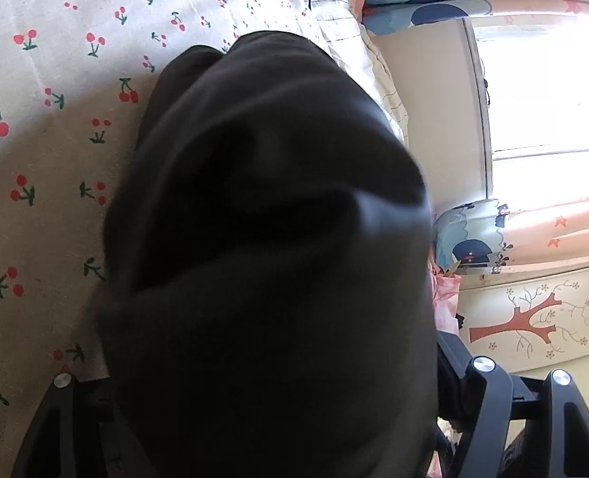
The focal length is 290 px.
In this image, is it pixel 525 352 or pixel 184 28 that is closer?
pixel 184 28

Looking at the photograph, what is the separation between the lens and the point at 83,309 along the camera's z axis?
0.299 feet

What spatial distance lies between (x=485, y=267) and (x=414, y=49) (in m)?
1.321

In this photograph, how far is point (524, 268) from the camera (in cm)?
140.0

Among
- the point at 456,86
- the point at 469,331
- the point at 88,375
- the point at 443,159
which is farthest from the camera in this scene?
the point at 469,331

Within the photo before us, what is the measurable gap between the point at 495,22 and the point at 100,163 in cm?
135.4

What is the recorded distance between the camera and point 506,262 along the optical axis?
4.613 feet

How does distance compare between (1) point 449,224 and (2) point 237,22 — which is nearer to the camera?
(2) point 237,22

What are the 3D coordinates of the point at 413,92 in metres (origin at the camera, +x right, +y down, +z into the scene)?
(0.482, -0.606, 1.023)

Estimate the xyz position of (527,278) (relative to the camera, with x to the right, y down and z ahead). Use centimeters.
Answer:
(164.0, 29.2, 157.5)

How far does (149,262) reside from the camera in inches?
2.60

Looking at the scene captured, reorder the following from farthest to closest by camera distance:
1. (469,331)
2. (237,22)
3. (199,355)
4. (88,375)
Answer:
1. (469,331)
2. (237,22)
3. (88,375)
4. (199,355)

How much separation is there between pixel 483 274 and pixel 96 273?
6.516 feet

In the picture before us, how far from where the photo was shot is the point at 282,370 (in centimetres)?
5.2

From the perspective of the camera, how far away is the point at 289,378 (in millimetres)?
51

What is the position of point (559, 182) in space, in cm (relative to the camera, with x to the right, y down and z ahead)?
(144.8, -30.9, 108.6)

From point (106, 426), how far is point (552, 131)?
70.77 inches

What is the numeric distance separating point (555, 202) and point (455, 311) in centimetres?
81.2

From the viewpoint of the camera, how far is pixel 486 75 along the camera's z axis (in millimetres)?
961

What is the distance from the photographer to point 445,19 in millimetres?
680

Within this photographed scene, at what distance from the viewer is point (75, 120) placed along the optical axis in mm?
95

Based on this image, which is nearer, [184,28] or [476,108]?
[184,28]

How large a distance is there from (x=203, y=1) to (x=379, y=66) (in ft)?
2.763
